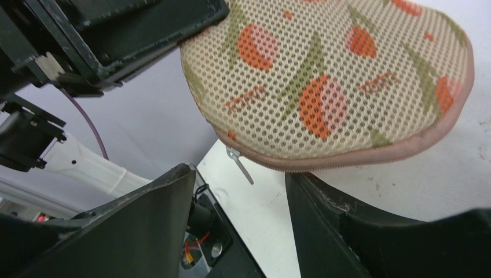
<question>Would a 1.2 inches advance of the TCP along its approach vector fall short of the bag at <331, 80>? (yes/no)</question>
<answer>No.</answer>
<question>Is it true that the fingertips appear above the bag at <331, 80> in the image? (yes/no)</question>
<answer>No.</answer>
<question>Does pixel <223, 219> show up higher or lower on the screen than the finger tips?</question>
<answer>Lower.</answer>
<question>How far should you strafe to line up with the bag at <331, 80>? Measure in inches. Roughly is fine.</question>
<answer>2 inches to the right.</answer>
